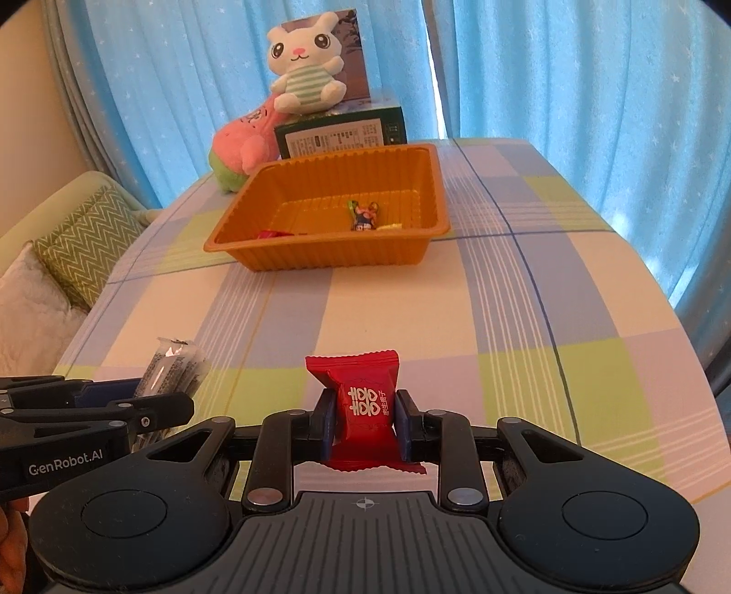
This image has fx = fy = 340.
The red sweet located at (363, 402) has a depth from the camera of thirteen centimetres.
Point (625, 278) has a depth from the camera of thirty-one centimetres.
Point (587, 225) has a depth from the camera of thirty-eight centimetres.
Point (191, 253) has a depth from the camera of forty-seven centimetres.
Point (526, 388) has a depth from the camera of twenty-five centimetres.
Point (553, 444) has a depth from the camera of seven centimetres.
